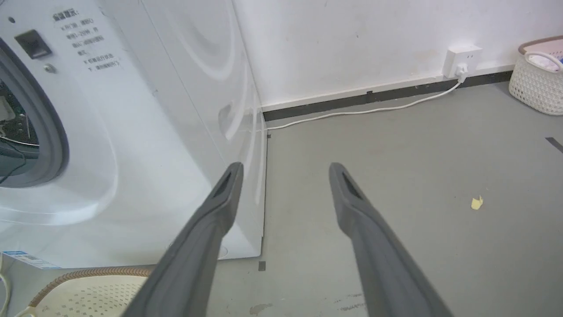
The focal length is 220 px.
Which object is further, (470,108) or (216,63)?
(470,108)

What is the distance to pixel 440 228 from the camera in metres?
0.458

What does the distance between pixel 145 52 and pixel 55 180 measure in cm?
28.3

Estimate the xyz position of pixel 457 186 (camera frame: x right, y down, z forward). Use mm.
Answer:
(440, 76, 515)

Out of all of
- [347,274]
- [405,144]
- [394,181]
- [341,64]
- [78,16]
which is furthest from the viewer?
[341,64]

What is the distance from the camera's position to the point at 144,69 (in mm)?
183

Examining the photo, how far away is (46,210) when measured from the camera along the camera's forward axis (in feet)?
1.187

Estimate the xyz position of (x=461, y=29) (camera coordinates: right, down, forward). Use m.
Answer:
(0.567, -0.394, 0.639)

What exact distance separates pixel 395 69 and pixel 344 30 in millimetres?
230

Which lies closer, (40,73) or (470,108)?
(40,73)

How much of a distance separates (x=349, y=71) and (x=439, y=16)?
291 millimetres

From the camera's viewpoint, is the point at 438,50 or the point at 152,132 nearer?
the point at 152,132

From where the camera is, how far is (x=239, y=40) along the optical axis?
583 mm

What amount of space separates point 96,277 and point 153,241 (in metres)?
0.114

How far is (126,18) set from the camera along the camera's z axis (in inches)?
6.57

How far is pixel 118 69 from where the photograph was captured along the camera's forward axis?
0.584 ft

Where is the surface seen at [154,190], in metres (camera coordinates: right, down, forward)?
(-0.170, 0.047, 0.292)

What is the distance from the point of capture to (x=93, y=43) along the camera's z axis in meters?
0.164

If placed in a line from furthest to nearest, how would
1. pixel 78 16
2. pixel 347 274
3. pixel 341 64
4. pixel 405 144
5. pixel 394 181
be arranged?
pixel 341 64
pixel 405 144
pixel 394 181
pixel 347 274
pixel 78 16

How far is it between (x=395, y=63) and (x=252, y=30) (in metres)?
0.474

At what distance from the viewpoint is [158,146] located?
237 mm

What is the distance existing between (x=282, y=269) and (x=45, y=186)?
1.463 feet

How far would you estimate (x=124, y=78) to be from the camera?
18.3 centimetres
